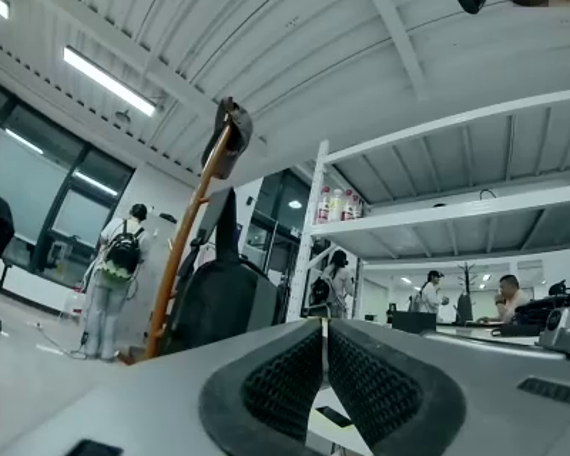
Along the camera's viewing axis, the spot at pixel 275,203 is 5.76 meters out.
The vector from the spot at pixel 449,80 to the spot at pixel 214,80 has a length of 2.20 meters.
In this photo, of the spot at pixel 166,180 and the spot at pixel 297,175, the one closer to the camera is the spot at pixel 166,180.
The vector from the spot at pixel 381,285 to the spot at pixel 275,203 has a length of 3.36 meters.
